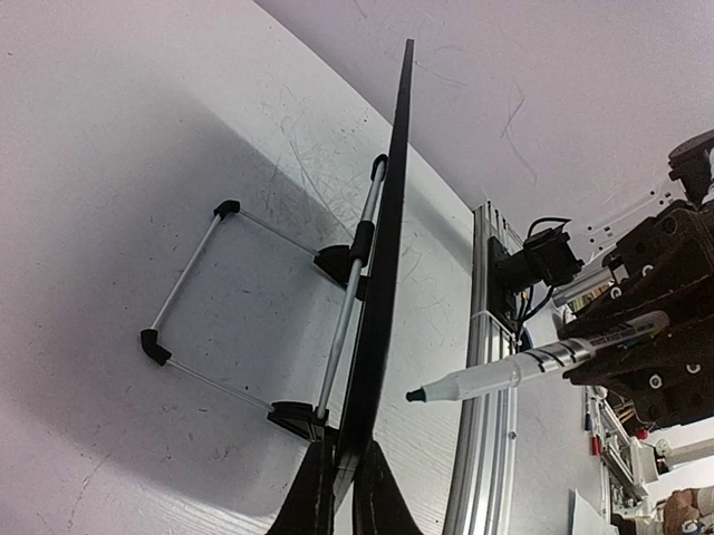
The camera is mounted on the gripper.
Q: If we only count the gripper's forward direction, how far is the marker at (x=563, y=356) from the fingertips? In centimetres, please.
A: 1.8 cm.
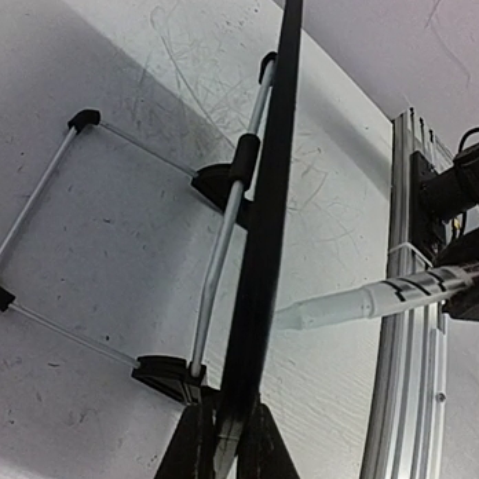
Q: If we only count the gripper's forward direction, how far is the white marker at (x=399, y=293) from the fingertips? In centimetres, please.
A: 3.5 cm.
